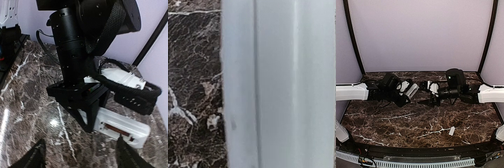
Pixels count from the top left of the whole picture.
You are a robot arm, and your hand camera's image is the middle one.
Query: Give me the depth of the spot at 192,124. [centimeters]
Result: About 23.2 centimeters
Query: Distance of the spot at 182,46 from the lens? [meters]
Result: About 0.263 meters
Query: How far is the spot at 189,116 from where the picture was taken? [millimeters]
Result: About 235 millimeters
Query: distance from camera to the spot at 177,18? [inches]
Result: About 10.9 inches
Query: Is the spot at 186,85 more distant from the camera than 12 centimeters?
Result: Yes
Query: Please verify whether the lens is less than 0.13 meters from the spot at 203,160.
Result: No
